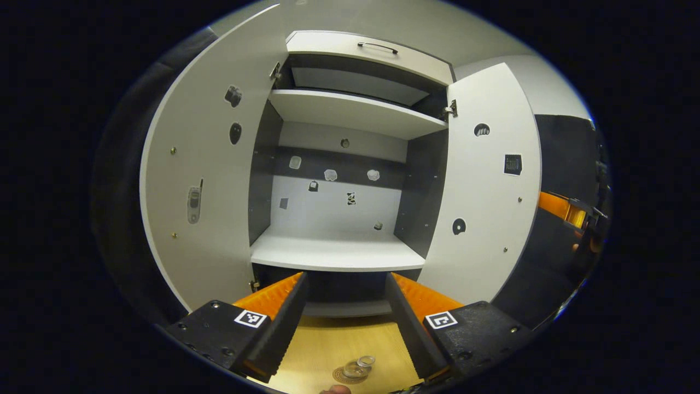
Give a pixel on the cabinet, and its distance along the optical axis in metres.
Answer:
(350, 164), 0.605 metres

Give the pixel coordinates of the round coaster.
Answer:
(341, 377)

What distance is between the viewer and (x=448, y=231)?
35.3 centimetres

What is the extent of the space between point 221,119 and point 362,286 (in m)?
0.629

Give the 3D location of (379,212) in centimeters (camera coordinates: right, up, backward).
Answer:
(11.2, -5.5, -64.7)

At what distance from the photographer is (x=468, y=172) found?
314 mm

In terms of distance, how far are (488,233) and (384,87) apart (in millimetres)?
580

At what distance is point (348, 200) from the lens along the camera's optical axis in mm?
625

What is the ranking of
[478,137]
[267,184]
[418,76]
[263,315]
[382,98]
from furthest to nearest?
[382,98], [267,184], [418,76], [478,137], [263,315]

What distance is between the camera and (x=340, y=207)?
627mm

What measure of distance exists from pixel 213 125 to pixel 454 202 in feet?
1.537

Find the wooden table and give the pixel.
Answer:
[333, 342]

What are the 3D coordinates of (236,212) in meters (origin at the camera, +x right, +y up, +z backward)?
(-0.200, -0.026, -0.262)

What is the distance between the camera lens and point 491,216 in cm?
23.9

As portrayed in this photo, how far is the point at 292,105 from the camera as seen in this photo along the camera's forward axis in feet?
1.280

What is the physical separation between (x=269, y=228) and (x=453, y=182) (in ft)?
1.890

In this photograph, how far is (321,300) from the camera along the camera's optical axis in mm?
439

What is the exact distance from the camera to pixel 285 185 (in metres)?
0.589

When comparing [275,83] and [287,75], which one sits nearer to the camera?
[275,83]

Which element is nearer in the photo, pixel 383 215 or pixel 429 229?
pixel 429 229
